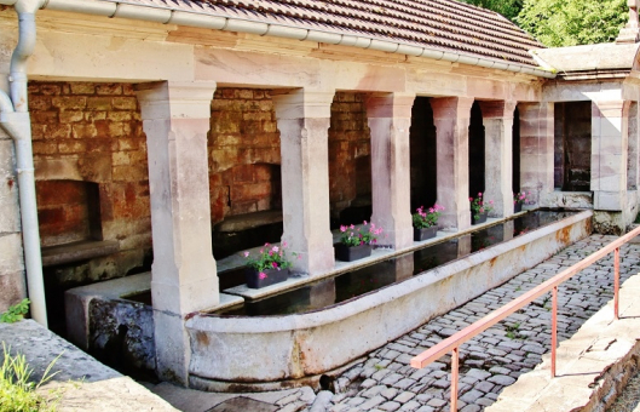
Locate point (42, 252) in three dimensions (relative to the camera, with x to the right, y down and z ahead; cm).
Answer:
(-307, 52, 764)

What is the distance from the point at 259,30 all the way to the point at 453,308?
4.03 m

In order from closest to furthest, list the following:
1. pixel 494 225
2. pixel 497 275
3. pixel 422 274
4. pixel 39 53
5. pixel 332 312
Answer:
pixel 39 53
pixel 332 312
pixel 422 274
pixel 497 275
pixel 494 225

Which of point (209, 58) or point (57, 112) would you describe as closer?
point (209, 58)

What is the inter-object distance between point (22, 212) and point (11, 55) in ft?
3.80

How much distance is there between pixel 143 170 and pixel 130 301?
2.41 meters

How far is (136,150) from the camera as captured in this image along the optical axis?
8.60 metres

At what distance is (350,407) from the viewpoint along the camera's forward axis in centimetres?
561

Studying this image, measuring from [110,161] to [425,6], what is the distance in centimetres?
555

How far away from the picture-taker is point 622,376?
512cm

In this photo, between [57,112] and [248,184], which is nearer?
[57,112]

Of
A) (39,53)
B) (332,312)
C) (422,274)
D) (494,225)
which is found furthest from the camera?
(494,225)

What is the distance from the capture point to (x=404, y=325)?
7.18 meters

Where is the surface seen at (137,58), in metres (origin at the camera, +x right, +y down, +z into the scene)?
(-1.56, -1.26, 5.81)

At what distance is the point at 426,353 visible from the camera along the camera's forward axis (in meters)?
3.61

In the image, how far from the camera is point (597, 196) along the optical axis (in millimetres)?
12369

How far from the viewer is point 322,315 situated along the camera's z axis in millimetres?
6067

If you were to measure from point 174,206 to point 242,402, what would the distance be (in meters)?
1.84

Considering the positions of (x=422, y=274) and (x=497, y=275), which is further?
(x=497, y=275)

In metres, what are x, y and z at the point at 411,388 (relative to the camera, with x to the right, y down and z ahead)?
(0.81, 1.60, 5.87)

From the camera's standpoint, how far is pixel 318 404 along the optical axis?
5.63 metres

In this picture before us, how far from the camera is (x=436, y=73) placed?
30.7 feet

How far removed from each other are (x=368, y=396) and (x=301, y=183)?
2.58 m
